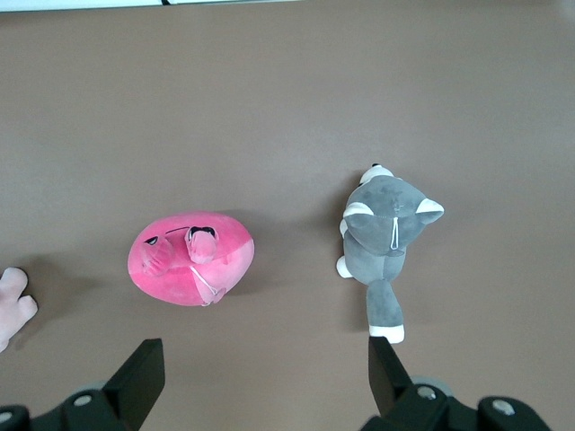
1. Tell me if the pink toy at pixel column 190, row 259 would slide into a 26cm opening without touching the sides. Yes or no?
yes
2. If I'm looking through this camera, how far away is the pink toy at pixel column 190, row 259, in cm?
44.7cm
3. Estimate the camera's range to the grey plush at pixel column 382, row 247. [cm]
49.9cm
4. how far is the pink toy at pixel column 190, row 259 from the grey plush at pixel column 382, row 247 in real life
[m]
0.265m
